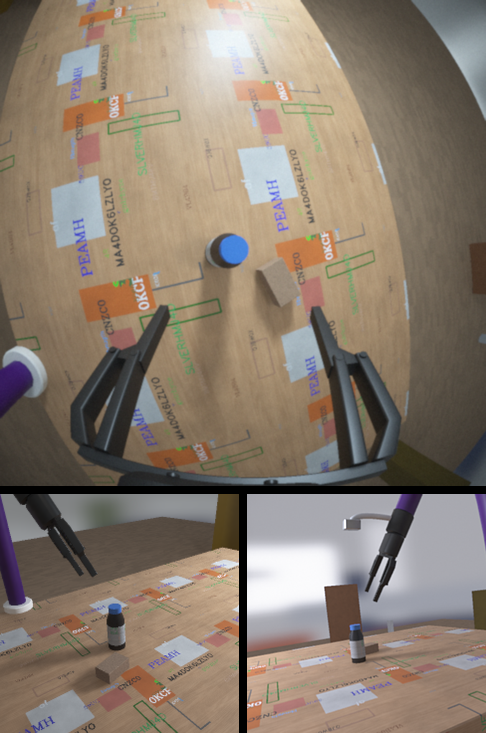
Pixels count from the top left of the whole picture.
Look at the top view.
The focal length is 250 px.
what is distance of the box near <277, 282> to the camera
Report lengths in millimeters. 356 millimeters
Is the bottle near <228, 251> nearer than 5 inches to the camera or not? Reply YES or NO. NO
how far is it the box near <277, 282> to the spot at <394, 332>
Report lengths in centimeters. 33.2 centimeters
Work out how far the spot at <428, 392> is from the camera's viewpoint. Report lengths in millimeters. 1323 millimeters
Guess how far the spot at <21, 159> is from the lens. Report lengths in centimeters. 28.5 centimeters
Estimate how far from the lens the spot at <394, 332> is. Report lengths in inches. 17.7 inches
